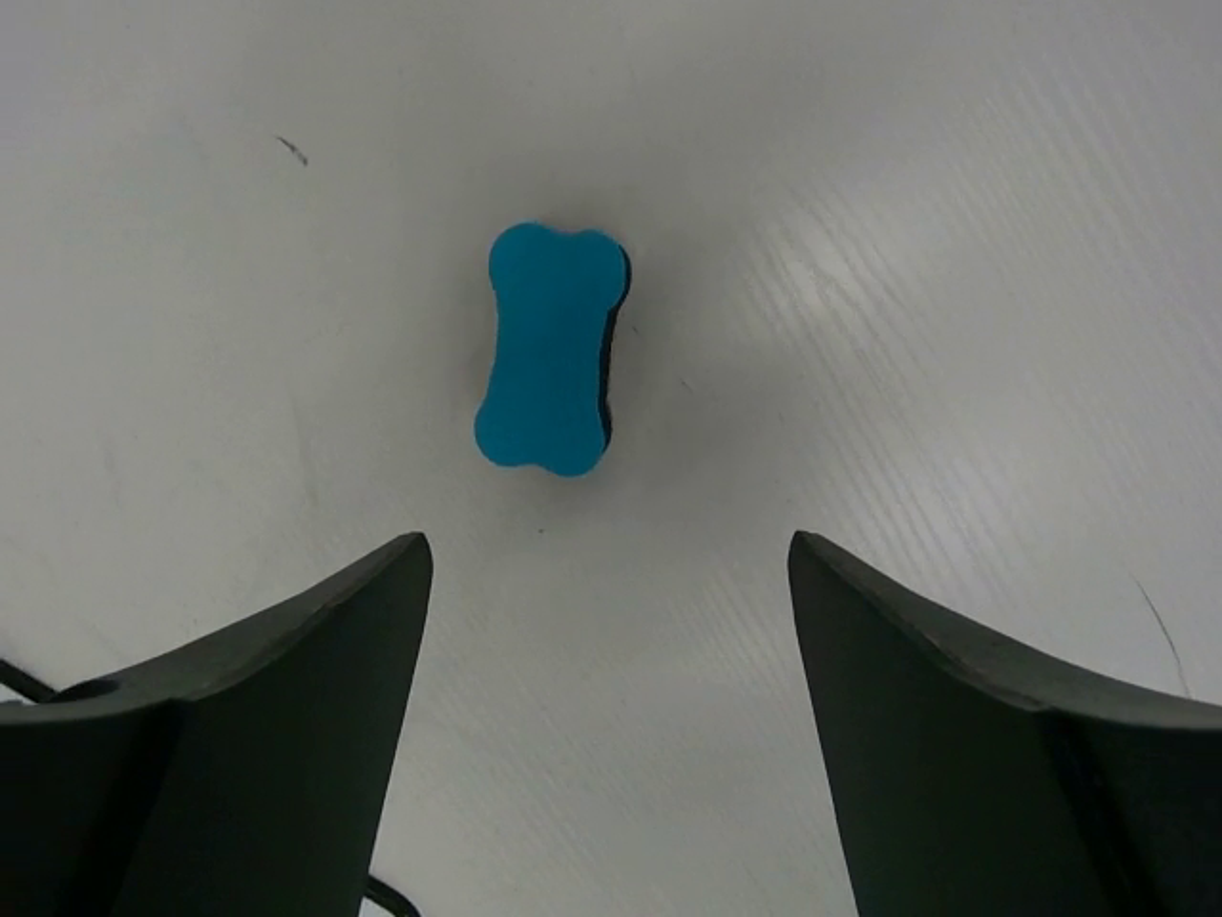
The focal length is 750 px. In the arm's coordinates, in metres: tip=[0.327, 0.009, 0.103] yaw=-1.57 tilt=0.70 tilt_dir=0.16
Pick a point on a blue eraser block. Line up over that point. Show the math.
Blue eraser block: pixel (558, 281)
Spot straight below the gripper: (648, 467)
Offset right in the image ≈ -0.025 m
Offset up in the image ≈ 0.057 m
Image right, in the arm's axes = (cos(yaw), sin(yaw)) = (cos(-1.57), sin(-1.57)) = (0.001, -1.000)
Image up, in the arm's axes = (-sin(yaw), cos(yaw)) = (1.000, 0.001)
Move = offset right × image right + offset up × image up = -0.025 × (0.001, -1.000) + 0.057 × (1.000, 0.001) = (0.057, 0.025) m
Goal = tip + move = (0.327, 0.009) + (0.057, 0.025) = (0.384, 0.034) m
Length of the move = √(0.057² + 0.025²) = 0.062 m
Lined up to begin with (within 0.02 m)? 0.062 ≥ 0.02, so no
